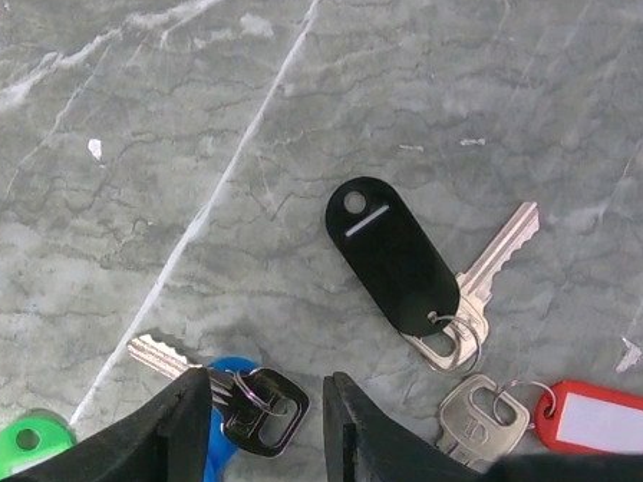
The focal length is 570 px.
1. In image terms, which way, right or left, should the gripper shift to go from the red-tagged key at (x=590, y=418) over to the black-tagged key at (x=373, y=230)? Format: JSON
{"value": "left"}
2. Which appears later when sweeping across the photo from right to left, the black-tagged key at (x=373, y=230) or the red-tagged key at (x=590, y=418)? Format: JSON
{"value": "the black-tagged key"}
